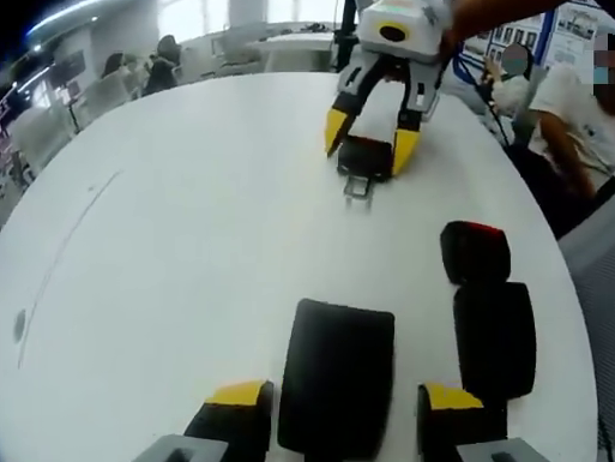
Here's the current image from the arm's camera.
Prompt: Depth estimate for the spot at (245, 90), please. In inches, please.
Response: 18.9 inches.

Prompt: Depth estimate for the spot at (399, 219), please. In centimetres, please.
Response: 20.3 centimetres.

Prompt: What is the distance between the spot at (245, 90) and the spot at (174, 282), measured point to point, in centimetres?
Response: 46.6 centimetres.

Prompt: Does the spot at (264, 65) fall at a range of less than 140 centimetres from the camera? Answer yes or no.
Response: No.

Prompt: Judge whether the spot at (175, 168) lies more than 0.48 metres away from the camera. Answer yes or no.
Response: No.

